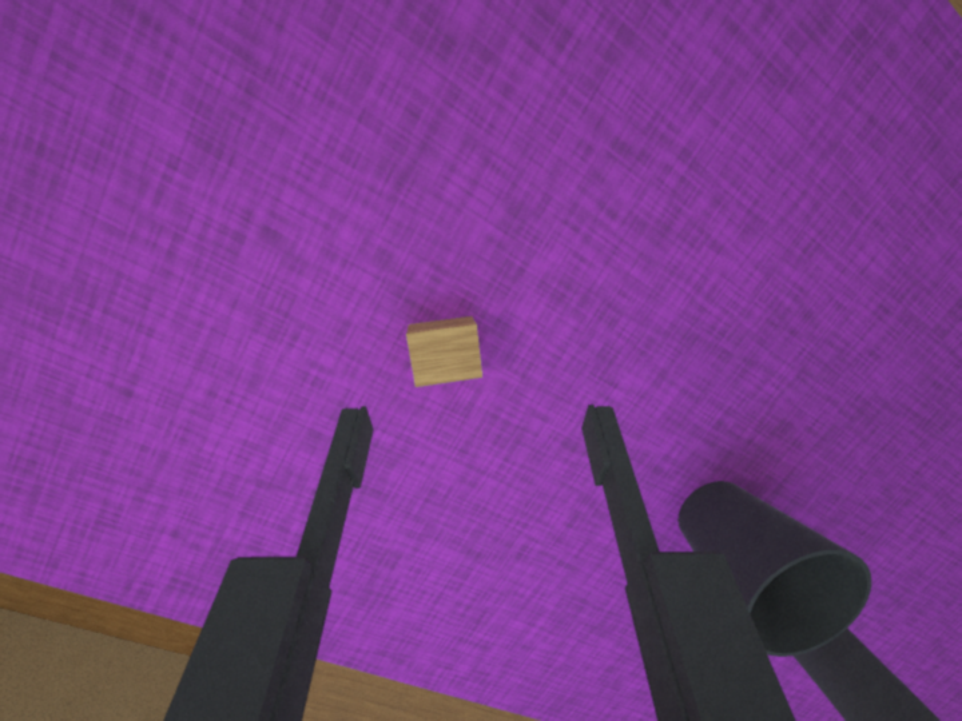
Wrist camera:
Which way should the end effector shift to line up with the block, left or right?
left
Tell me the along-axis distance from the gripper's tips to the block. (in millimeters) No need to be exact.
about 88 millimeters
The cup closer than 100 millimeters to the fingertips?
no
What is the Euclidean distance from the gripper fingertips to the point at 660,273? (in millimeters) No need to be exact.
about 189 millimeters
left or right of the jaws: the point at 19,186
left
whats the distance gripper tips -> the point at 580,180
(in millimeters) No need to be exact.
about 173 millimeters
